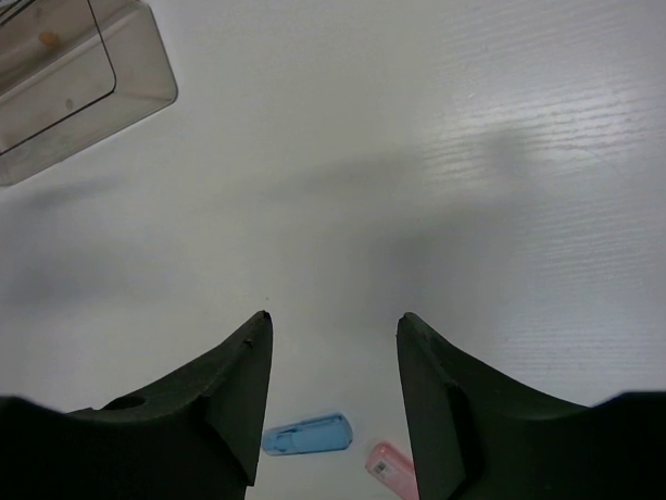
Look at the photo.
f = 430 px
<question>How far does the camera sit from the spot at pixel (275, 327)?
Options: 13.6 inches | 28.4 inches | 59.3 inches | 6.5 inches</question>
<answer>13.6 inches</answer>
<question>How far does the camera sit from the spot at pixel (92, 269)?
Options: 16.1 inches | 9.2 inches</question>
<answer>16.1 inches</answer>
<question>How far does the camera sit from the spot at pixel (48, 70)?
Options: 39.9 inches | 24.3 inches | 14.8 inches | 9.0 inches</question>
<answer>14.8 inches</answer>
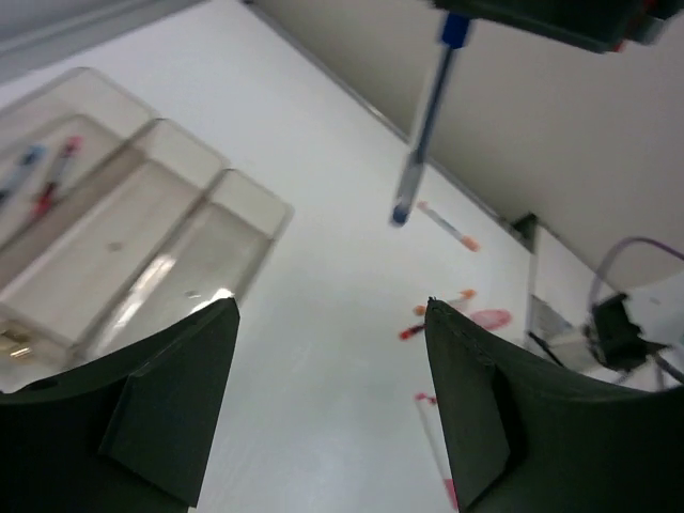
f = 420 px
<question>How far does the camera sit from the spot at pixel (75, 186)?
Options: 1.8 inches | 3.7 inches | 7.4 inches | 15.0 inches</question>
<answer>15.0 inches</answer>
<question>How far does the camera sit from the spot at pixel (446, 254)?
Options: 13.5 inches | 25.2 inches</question>
<answer>25.2 inches</answer>
<question>How far does the camera sit from the spot at pixel (565, 412)?
Options: 4.1 inches | 2.2 inches</question>
<answer>2.2 inches</answer>
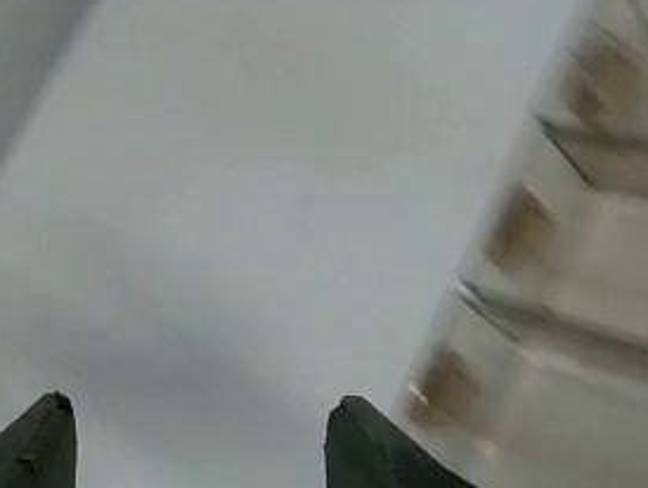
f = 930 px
<question>How far does the camera sit from the spot at pixel (464, 55)?
Options: 21.4 inches | 33.0 inches | 50.9 inches</question>
<answer>21.4 inches</answer>
<question>How far does the camera sit from the spot at pixel (88, 366)?
Options: 24.6 inches | 51.1 inches | 17.0 inches | 35.4 inches</question>
<answer>24.6 inches</answer>
<question>How far does the camera sit from the spot at pixel (1, 418)?
Options: 44.7 inches | 25.8 inches | 14.9 inches</question>
<answer>25.8 inches</answer>
